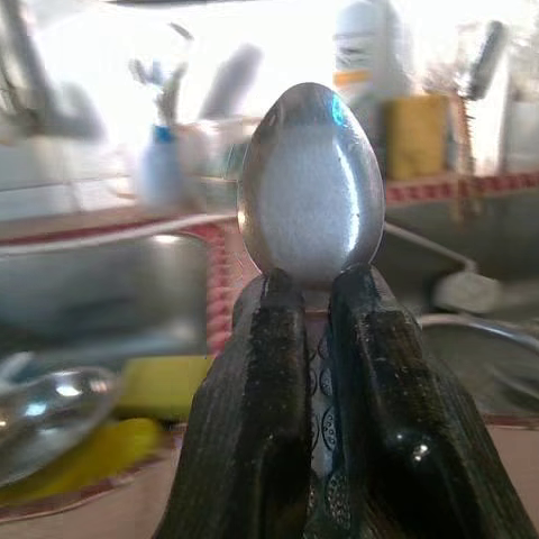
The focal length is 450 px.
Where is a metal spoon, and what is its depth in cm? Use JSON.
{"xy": [311, 185], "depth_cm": 10.7}
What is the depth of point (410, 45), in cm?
49.7
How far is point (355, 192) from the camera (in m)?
0.107
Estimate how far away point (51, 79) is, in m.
0.477
